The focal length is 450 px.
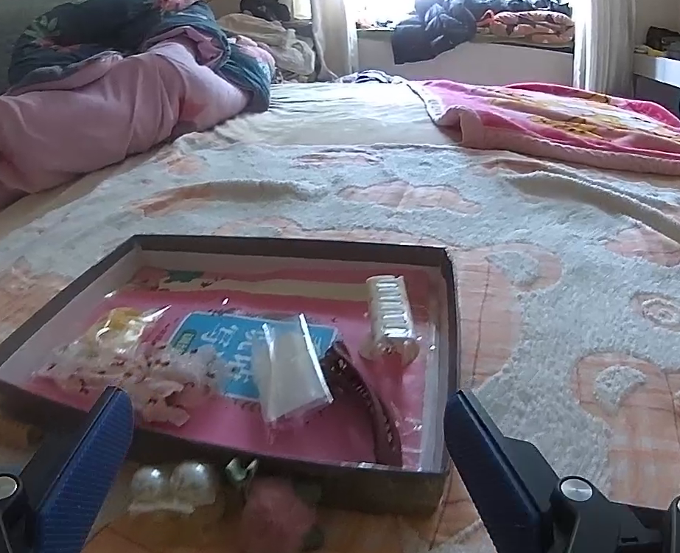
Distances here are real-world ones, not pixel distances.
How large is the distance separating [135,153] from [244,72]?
48.2 centimetres

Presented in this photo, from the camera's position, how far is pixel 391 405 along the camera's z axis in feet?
0.863

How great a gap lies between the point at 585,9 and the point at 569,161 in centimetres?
222.2

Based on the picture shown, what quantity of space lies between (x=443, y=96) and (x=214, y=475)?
1274 millimetres

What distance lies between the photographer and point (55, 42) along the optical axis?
0.966m

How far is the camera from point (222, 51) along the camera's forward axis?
3.626ft

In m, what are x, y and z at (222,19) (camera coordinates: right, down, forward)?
(-0.613, -1.420, 2.144)

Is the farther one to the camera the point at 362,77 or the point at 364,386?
the point at 362,77

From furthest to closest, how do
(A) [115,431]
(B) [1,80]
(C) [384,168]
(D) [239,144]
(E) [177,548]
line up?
(B) [1,80]
(D) [239,144]
(C) [384,168]
(E) [177,548]
(A) [115,431]

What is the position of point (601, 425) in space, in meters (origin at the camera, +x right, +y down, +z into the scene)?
(0.164, 0.090, 0.235)

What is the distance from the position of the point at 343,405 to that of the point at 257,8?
2725 mm

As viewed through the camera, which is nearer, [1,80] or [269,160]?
[269,160]

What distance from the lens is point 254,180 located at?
60.3 centimetres

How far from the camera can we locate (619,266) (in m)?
0.399

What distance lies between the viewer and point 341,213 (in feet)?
1.736

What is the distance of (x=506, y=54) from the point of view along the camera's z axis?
7.842ft

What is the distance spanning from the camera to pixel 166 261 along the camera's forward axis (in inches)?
16.56

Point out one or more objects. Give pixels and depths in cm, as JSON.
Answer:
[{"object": "dark headband", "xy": [376, 408], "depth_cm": 22.8}]
